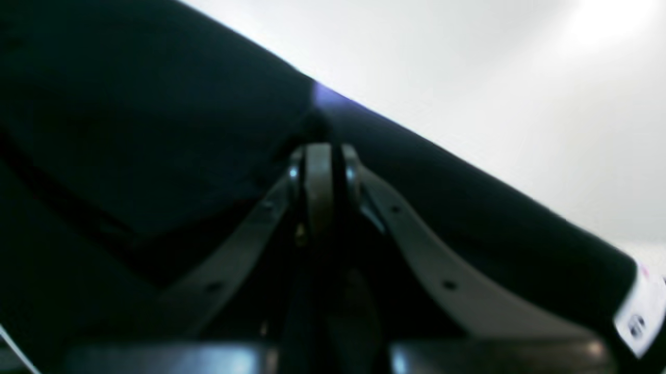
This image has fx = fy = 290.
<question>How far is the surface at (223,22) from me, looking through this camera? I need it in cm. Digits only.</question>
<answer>18.9</answer>
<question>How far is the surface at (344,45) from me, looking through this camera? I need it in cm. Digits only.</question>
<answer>19.6</answer>
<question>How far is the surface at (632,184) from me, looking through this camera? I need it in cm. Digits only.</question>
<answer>19.2</answer>
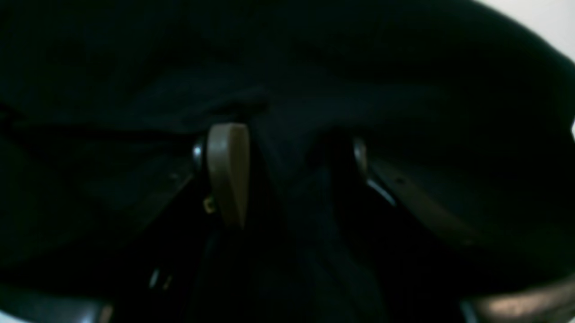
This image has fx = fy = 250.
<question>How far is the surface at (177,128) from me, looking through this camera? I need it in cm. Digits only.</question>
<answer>10.7</answer>
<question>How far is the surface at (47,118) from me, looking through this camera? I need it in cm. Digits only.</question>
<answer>10.9</answer>
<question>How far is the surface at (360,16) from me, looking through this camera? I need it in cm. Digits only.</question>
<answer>10.4</answer>
